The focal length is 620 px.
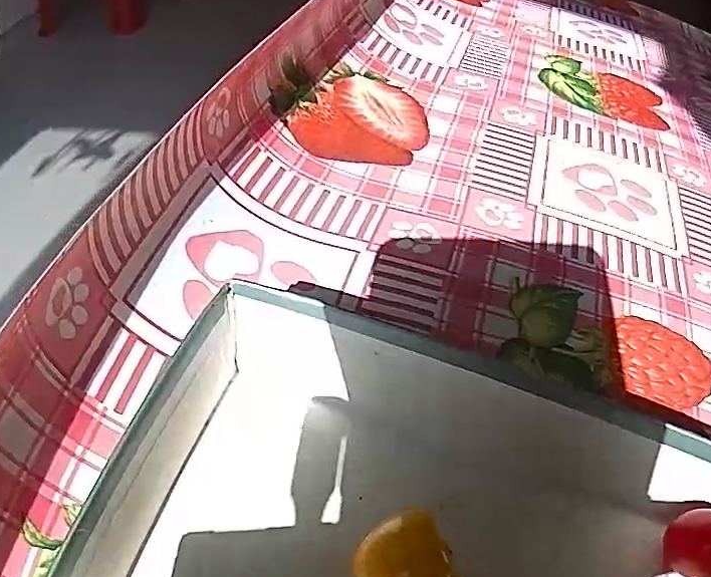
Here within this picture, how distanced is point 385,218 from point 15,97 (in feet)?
5.24

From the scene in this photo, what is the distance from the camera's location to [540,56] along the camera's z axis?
385 mm

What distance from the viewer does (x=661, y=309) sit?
0.22 meters

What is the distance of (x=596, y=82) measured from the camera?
0.37 metres

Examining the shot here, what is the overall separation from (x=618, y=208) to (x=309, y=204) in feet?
0.45

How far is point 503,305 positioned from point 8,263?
105.6cm

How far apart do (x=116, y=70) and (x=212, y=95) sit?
5.098 ft

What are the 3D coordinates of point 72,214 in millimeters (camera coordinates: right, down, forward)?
(-540, -170, 1109)

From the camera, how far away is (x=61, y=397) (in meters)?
0.15

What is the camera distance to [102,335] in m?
0.17

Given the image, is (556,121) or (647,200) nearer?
(647,200)

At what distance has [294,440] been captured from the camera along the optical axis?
0.545 ft

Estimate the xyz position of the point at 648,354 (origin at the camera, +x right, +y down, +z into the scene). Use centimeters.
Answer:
(10.5, 2.0, 20.5)

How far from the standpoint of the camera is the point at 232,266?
8.18 inches

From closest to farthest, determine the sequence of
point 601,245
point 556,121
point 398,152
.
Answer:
point 601,245 → point 398,152 → point 556,121

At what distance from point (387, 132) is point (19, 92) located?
1573 millimetres

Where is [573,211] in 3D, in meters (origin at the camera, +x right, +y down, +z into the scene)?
(0.093, -0.037, 0.260)

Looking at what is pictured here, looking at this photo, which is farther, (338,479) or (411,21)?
(411,21)

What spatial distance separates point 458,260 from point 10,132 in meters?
1.45

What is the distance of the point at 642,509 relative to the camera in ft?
0.51

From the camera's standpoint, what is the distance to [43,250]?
104.1 cm

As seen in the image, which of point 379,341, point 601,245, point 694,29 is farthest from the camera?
point 694,29

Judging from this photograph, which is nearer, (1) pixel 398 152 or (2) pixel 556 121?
(1) pixel 398 152
